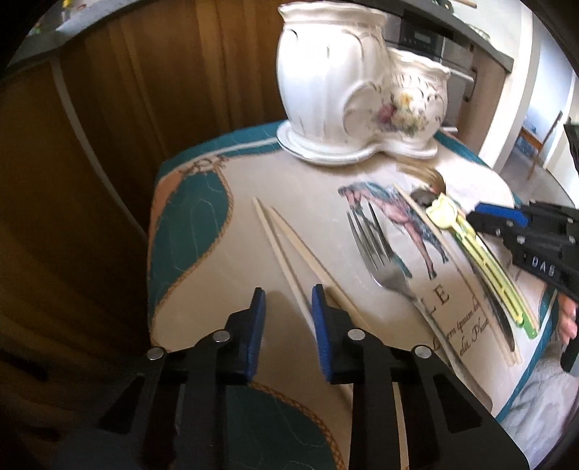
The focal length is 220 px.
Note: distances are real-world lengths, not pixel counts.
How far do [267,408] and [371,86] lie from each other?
216 millimetres

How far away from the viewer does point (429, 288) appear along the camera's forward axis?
13.0 centimetres

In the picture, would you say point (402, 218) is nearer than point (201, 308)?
No

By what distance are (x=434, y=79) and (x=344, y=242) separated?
0.169m

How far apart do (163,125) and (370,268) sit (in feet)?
1.305

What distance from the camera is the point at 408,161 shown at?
8.16 inches

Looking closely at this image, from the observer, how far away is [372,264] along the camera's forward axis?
143 millimetres

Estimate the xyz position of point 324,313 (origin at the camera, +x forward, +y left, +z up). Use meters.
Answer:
(0.093, -0.015, -0.033)

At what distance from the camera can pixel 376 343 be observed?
0.071 m

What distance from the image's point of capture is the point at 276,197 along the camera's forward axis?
0.593 feet

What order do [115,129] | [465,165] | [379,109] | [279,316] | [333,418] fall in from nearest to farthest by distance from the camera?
[333,418] → [279,316] → [379,109] → [465,165] → [115,129]

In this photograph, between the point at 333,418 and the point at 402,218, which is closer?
the point at 333,418

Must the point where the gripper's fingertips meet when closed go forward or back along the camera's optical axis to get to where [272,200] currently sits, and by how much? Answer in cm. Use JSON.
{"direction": "forward", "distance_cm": 4.8}

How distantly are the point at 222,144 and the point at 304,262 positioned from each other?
16.9 centimetres

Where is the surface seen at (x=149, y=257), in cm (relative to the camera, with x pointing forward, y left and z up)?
(15.2, 11.1, -1.5)

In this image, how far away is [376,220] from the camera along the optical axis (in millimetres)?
166

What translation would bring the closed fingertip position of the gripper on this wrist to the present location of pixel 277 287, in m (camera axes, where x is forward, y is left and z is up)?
(0.005, 0.008, 0.005)

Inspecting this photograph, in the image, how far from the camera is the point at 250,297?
0.131 m

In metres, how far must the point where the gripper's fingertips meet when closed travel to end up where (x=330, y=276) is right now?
0.030

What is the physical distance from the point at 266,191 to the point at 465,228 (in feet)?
0.562

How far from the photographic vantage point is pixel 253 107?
0.364 metres

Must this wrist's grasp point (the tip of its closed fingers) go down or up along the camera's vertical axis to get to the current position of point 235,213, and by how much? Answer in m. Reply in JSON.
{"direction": "up", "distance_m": 0.055}

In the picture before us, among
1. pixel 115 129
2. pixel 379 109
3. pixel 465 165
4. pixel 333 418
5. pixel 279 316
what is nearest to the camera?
pixel 333 418

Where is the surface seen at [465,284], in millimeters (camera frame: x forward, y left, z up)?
(128, -133, -35)

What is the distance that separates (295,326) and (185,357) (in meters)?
0.068

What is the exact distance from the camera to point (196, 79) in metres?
0.278
